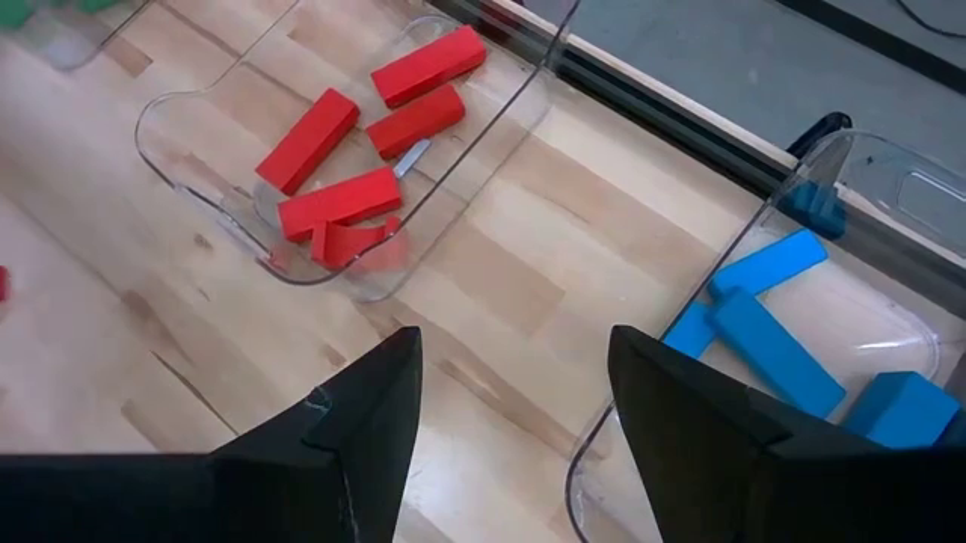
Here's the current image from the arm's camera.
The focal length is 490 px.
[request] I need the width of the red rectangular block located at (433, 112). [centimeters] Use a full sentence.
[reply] A gripper closing on the red rectangular block located at (433, 112) needs an opening of about 3.1 cm.
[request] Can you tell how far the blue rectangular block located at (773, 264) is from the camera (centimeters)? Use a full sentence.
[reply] The estimated depth of the blue rectangular block located at (773, 264) from the camera is 32.1 cm.
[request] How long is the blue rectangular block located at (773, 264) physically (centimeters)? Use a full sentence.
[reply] The length of the blue rectangular block located at (773, 264) is about 8.0 cm.
